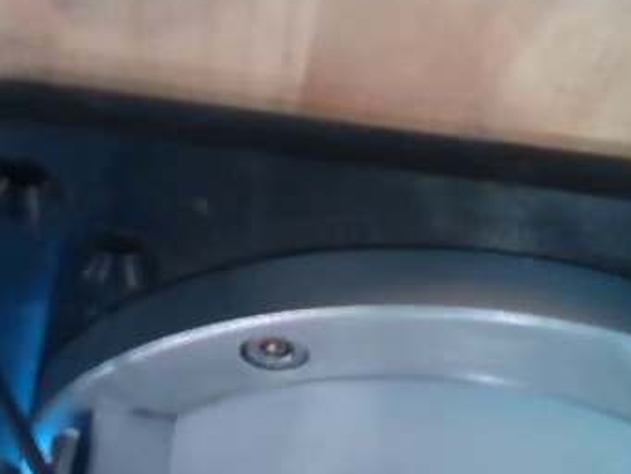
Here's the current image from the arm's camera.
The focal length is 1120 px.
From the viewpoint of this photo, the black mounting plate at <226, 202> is 13.0 centimetres away.
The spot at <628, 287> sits 13.8 centimetres from the camera.
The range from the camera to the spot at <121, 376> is 14.9 centimetres.
